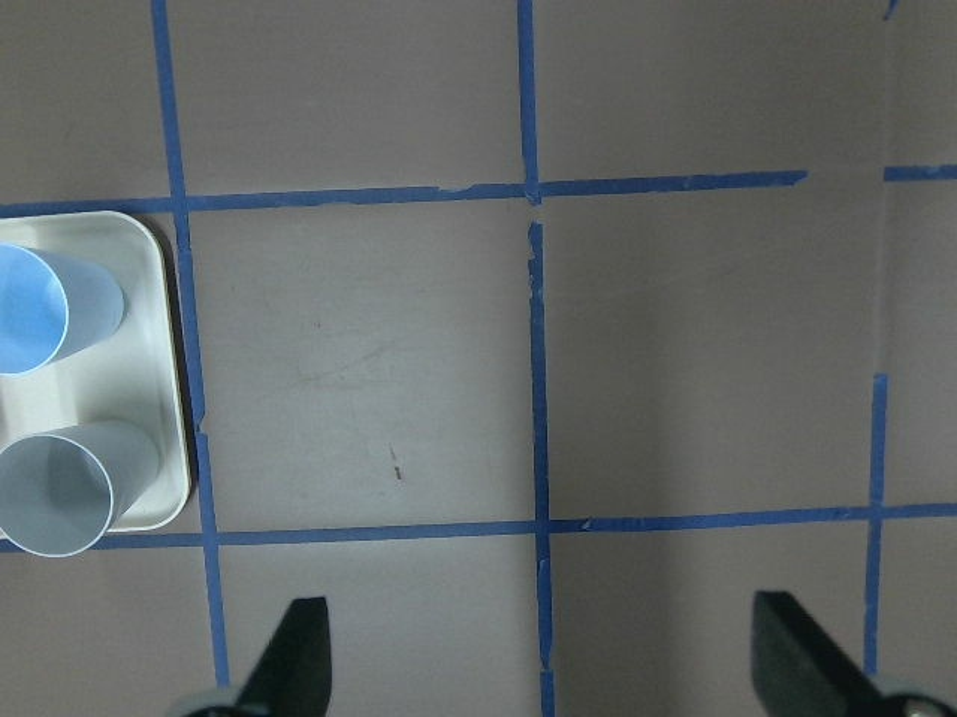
1. how far in front of the tool tip is the cup @ (x=71, y=478), along the approach
Reply in plain English.
30.2 centimeters in the pointing direction.
2. how much to nudge the hand left or right for the cup @ (x=71, y=478)
Reply in plain English.
Best guess: 29.4 centimeters to the left.
